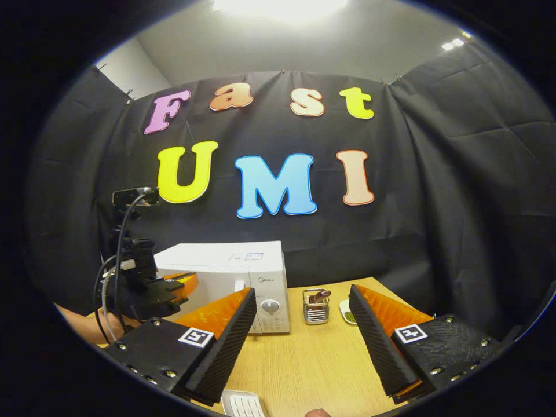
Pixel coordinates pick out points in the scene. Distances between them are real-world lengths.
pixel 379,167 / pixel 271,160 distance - 52.8 cm
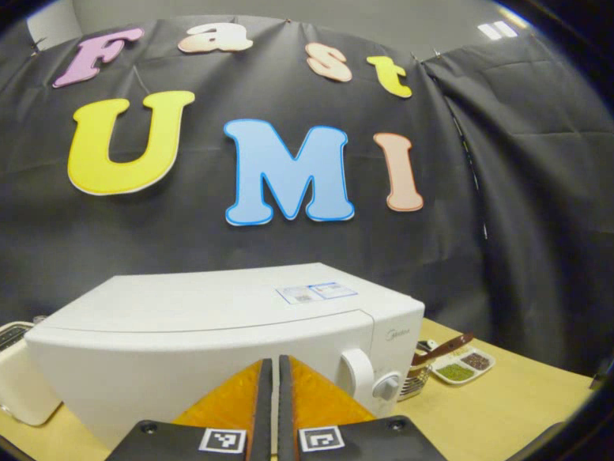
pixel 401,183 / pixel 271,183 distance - 46.3 cm
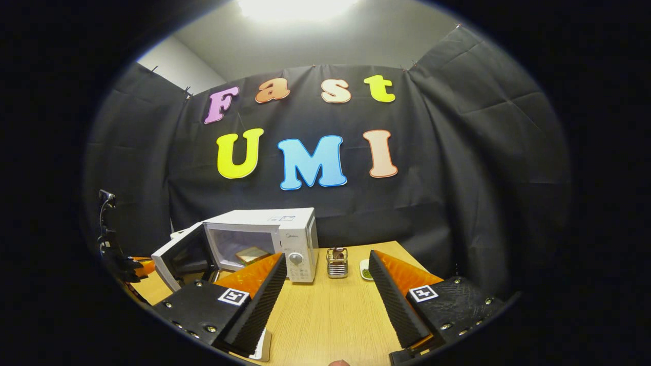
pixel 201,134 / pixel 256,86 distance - 52.6 cm
